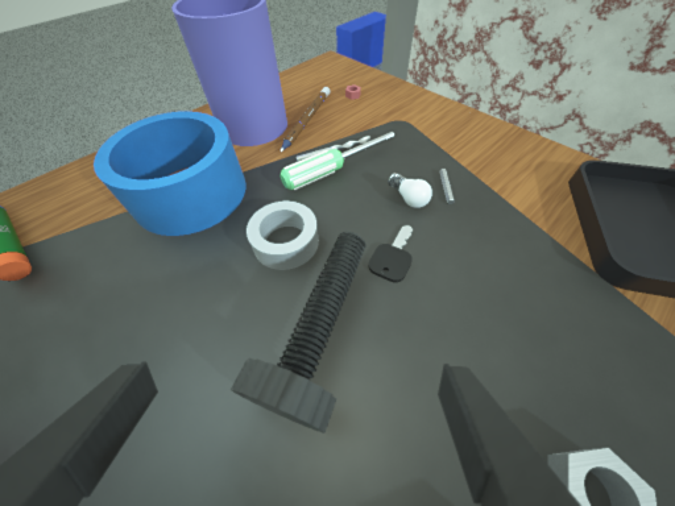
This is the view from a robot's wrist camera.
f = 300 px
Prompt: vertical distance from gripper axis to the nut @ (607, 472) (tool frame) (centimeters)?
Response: down by 6.6 centimeters

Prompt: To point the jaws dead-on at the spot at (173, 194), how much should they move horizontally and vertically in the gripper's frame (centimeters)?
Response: left by 10.0 centimeters, up by 2.7 centimeters

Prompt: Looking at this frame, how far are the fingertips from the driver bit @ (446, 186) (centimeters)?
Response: 20.9 centimeters

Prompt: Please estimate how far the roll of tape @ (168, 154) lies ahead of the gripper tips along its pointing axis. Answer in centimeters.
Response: 20.4 centimeters

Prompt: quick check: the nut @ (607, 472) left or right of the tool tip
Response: right

